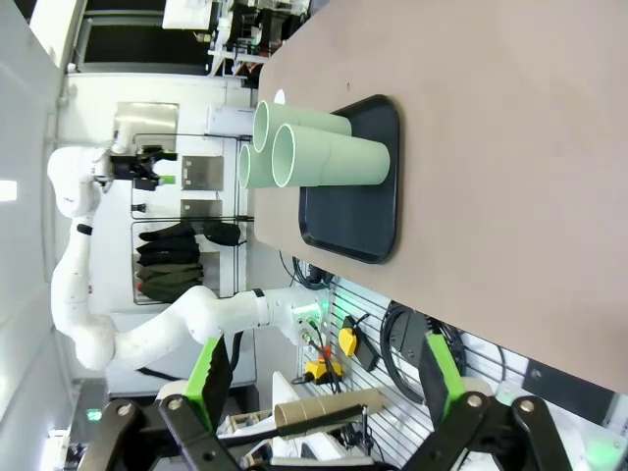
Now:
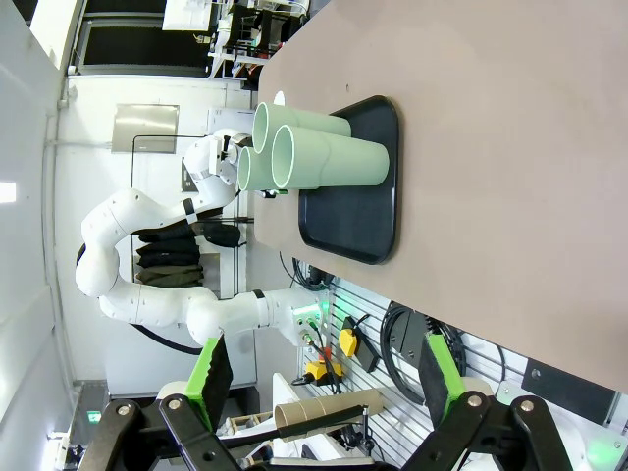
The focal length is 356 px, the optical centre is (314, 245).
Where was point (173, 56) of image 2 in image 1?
[173, 54]
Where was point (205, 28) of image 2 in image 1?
[205, 27]
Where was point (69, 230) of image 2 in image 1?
[69, 228]
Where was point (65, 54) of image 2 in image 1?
[65, 52]
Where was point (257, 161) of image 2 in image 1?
[257, 159]
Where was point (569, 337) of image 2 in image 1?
[570, 337]
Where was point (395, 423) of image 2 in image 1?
[395, 422]
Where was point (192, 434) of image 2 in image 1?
on the gripper
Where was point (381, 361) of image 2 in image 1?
[381, 360]
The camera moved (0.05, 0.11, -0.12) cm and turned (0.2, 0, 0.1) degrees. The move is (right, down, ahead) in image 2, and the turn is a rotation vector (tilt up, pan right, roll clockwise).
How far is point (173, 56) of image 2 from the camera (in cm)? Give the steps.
Match in image 1: (173, 54)
Lens distortion: too large to triangulate
Depth by eye: about 384.9 cm
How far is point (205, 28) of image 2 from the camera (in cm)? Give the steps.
Match in image 1: (205, 27)
Lens distortion: too large to triangulate
Depth by eye: about 270.9 cm
